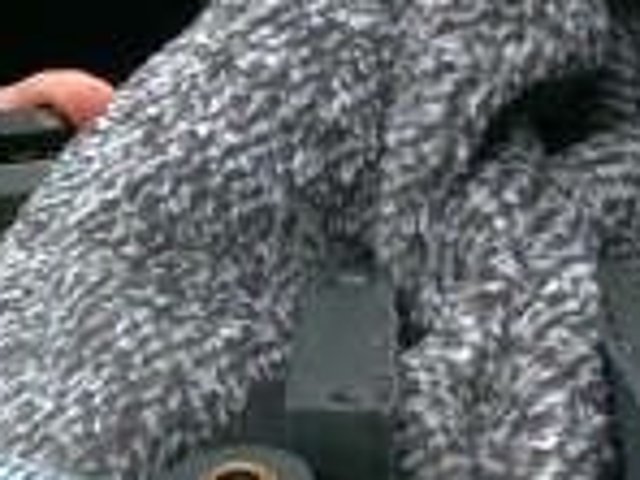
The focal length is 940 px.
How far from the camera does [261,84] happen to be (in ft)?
0.32

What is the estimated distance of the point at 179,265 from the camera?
3.82 inches

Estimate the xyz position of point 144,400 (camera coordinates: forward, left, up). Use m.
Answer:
(0.090, 0.016, -0.015)

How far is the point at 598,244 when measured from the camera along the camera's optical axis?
0.10 m

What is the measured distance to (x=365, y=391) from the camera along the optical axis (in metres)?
0.08

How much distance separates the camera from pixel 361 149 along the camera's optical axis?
0.318ft

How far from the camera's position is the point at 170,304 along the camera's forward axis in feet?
0.31

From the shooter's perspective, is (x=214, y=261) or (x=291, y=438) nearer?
(x=291, y=438)

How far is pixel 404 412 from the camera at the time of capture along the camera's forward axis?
8.4 cm

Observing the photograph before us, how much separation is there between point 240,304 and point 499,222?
0.03m

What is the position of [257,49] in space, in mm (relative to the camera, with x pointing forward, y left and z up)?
(97, 6, 19)

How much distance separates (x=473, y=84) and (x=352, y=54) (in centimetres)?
1.3

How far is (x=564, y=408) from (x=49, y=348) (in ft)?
0.17

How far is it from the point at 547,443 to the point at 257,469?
2.6 centimetres

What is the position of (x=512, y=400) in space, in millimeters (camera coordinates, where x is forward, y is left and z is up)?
(85, -18, -15)

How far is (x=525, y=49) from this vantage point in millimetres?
93

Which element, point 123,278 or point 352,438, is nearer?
point 352,438

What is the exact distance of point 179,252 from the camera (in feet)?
0.32

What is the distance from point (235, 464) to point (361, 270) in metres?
0.03

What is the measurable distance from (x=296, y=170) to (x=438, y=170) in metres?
0.01
